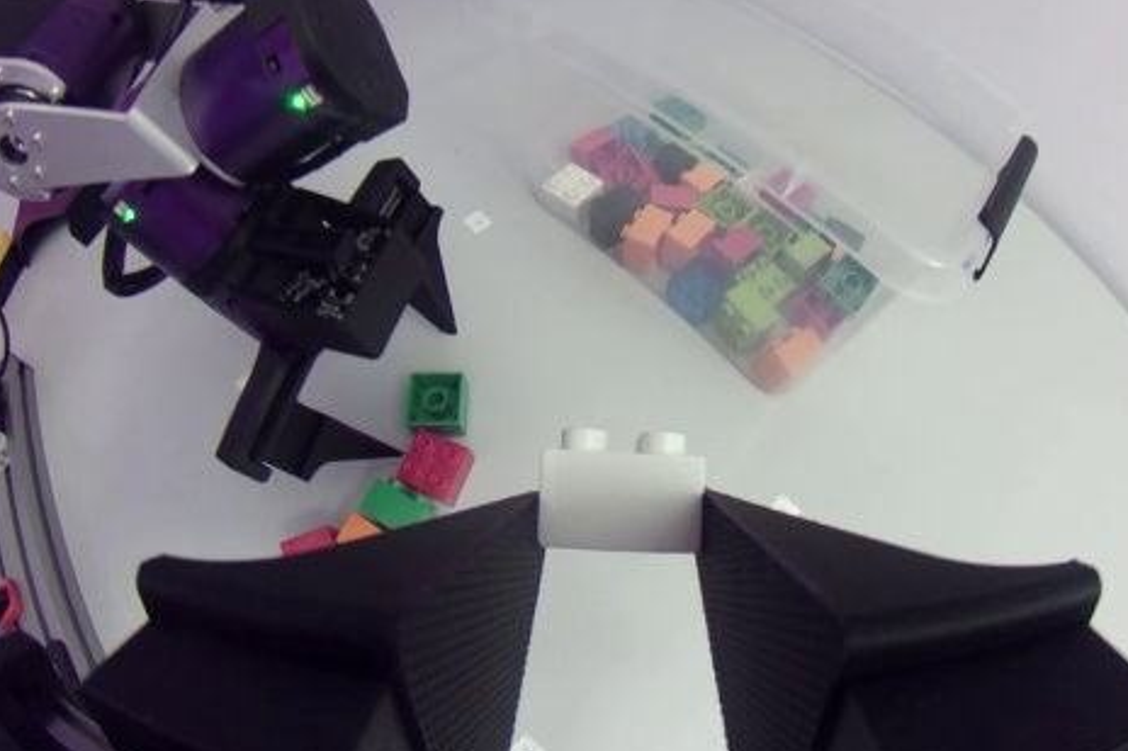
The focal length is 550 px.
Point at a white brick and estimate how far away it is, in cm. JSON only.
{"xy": [621, 514], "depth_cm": 10.0}
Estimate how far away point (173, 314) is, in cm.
32.2
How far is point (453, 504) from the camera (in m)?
0.282
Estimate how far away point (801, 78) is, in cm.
32.6
